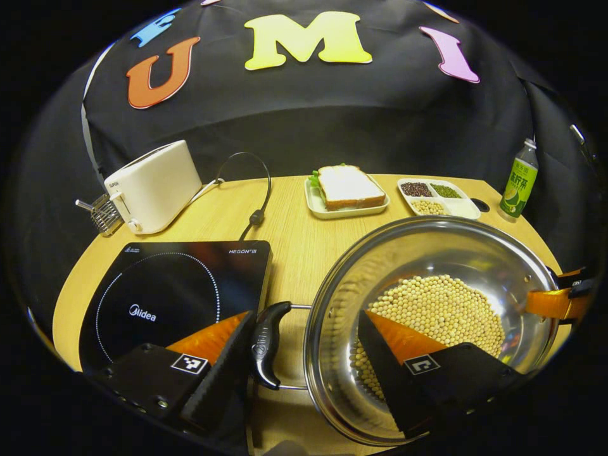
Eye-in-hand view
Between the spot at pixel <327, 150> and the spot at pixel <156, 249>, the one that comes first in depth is the spot at pixel <156, 249>.
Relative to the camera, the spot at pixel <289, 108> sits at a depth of 43.8 cm.
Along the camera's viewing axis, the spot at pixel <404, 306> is 17.4 cm out.
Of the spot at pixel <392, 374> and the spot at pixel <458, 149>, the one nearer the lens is the spot at pixel <392, 374>.
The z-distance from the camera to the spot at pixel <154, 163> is 29.5 cm.
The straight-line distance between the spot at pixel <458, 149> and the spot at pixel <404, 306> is 60.1 cm.
